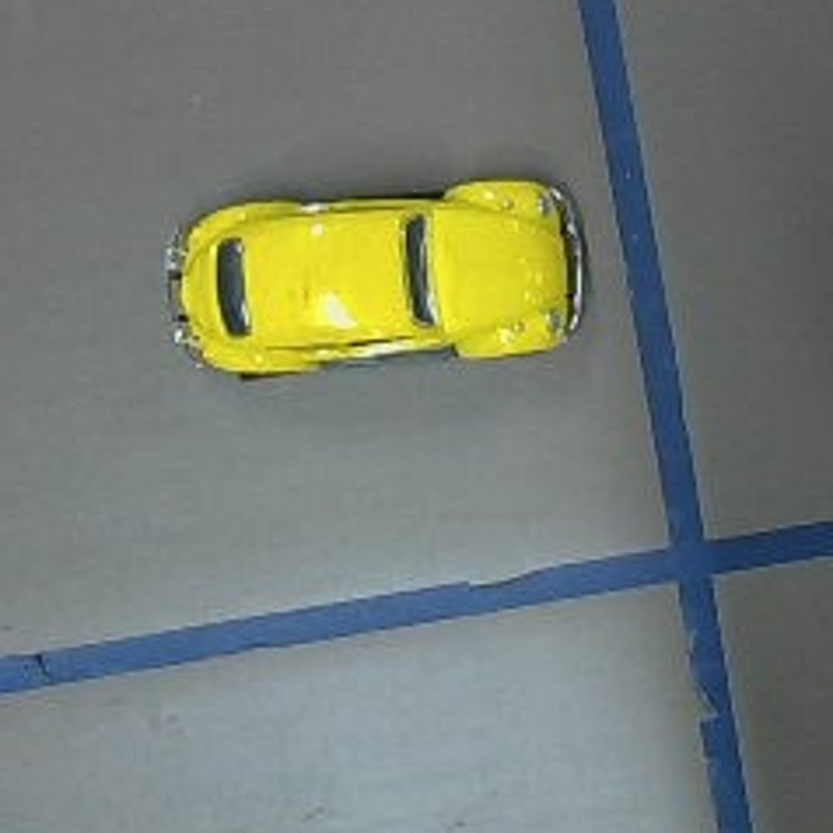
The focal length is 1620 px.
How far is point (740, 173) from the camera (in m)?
0.45
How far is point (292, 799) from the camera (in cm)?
47.2
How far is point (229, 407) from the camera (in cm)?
46.3
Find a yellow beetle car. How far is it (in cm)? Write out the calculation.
Position in the image: (278, 285)
Opposite edges: (168, 297), (583, 260)
Apparent span = sqrt((583 - 168)^2 + (297 - 260)^2) = 417 px
True span ≈ 11.4 cm
Distance from the camera = focal length * true span / apparent span = 1620 * 11.4 / 417 = 44.3 cm
